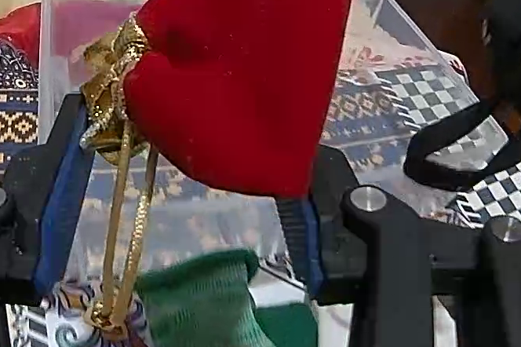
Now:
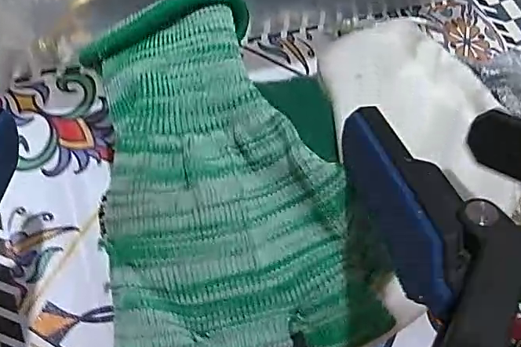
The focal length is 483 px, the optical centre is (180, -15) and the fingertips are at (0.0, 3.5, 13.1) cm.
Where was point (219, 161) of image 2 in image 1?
out of view
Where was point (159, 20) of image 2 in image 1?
[189, 270]
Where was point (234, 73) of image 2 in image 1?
[244, 316]
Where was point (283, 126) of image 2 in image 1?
out of view
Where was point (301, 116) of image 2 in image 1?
[291, 337]
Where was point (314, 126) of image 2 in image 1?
[300, 345]
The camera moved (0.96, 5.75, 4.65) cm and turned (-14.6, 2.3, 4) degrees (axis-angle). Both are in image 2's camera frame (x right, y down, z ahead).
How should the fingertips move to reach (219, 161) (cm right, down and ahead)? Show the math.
In image 1: out of view, so can't triangulate
Estimated depth ≈ 11.4 cm
Right of the camera ≈ 1.0 cm
Down from the camera ≈ 4.4 cm
Offset = (right, down, depth) - fingertips = (1.0, 4.4, 11.4) - (0.0, 3.5, 13.1) = (1.0, 0.9, -1.7) cm
Between the fingers? yes
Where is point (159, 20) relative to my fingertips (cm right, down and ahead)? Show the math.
In image 1: (189, 270)
Lens distortion: too large to triangulate
Estimated depth ≈ 14.2 cm
Right of the camera = (x - centre x) × depth / focal length = (159 - 180) × 14.2 / 483 = -0.6 cm
Down from the camera = (y - centre y) × depth / focal length = (20 - (-15)) × 14.2 / 483 = 1.0 cm
Offset = (right, down, depth) - fingertips = (-0.6, 1.0, 14.2) - (0.0, 3.5, 13.1) = (-0.6, -2.5, 1.1) cm
Between the fingers? no
